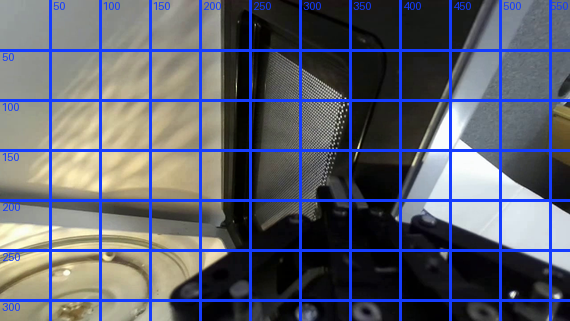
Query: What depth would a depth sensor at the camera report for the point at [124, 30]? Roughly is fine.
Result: 27 centimeters
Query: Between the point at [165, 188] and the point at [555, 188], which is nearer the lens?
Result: the point at [165, 188]
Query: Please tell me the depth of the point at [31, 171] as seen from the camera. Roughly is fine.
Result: 30 centimeters
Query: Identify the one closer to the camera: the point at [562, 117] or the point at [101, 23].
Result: the point at [101, 23]
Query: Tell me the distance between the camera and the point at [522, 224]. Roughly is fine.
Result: 72 centimeters
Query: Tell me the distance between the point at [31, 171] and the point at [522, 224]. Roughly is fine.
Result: 92 centimeters
